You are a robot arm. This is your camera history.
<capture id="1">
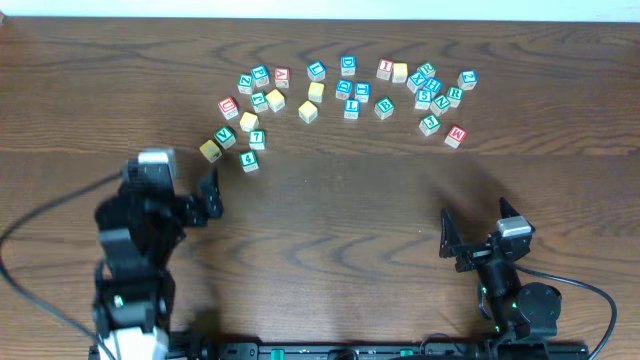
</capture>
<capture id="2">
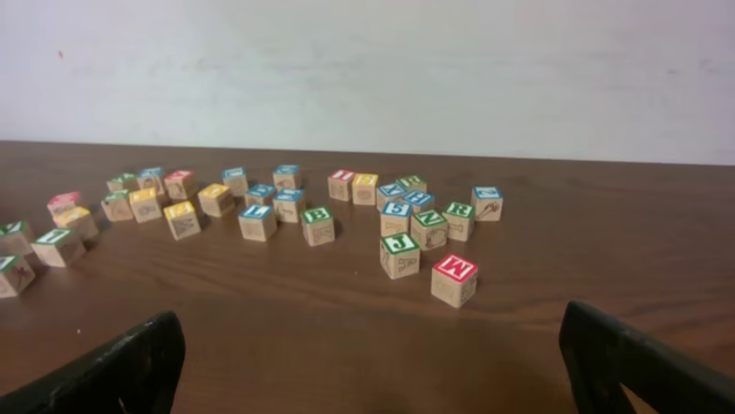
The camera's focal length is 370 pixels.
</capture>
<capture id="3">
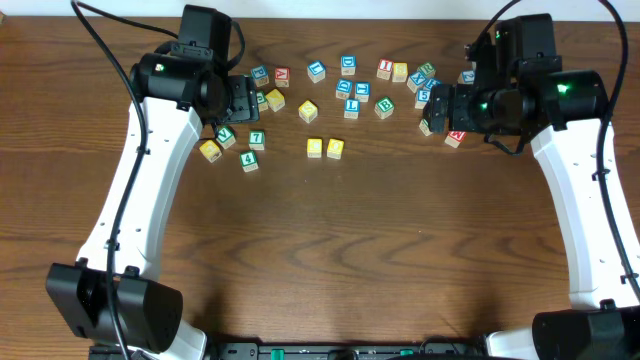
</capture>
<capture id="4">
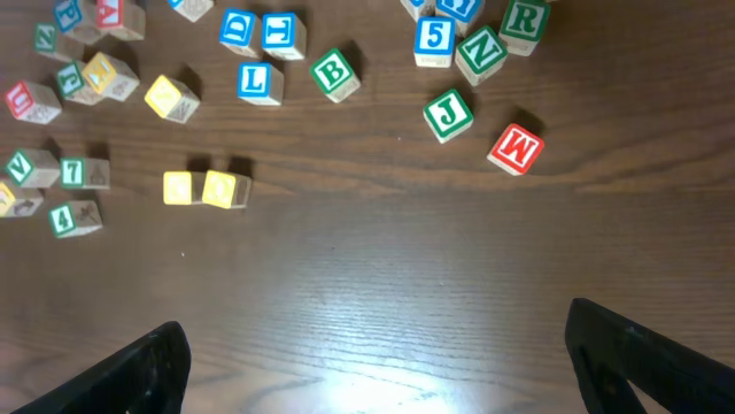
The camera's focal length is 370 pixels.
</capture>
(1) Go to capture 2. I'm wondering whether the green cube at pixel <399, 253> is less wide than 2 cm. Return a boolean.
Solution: false
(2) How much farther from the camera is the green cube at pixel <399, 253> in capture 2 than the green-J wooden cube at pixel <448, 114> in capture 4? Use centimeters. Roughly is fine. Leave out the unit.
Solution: 5
